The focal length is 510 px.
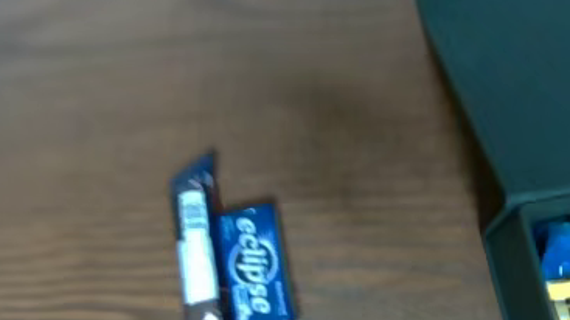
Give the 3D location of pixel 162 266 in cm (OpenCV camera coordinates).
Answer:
(-8.8, 7.6, 35.3)

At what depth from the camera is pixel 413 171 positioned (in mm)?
342

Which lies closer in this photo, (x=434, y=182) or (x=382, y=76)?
(x=434, y=182)

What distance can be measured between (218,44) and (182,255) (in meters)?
0.173

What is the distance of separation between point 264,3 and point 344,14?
6.5 centimetres

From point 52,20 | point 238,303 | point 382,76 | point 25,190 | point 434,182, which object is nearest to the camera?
point 238,303

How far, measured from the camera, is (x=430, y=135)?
34.8cm

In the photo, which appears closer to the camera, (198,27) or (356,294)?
(356,294)

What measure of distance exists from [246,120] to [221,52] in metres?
0.064

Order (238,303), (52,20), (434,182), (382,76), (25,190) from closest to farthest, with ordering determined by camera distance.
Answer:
1. (238,303)
2. (434,182)
3. (382,76)
4. (25,190)
5. (52,20)

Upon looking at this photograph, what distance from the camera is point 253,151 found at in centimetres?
36.8

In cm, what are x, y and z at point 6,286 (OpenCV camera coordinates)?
(-21.2, 9.6, 37.0)

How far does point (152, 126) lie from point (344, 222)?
16.6 centimetres

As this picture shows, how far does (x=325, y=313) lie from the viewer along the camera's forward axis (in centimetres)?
32.3

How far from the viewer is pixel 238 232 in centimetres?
32.8

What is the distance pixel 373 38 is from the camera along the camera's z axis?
380 mm

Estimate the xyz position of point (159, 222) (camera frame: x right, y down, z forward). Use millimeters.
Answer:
(-92, 46, 364)

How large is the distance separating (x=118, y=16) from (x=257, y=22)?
125 mm

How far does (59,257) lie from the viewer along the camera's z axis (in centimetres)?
37.0

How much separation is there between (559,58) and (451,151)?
83mm

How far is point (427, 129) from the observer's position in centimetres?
35.0

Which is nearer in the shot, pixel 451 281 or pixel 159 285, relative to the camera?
pixel 451 281

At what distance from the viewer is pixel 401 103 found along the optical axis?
0.359m
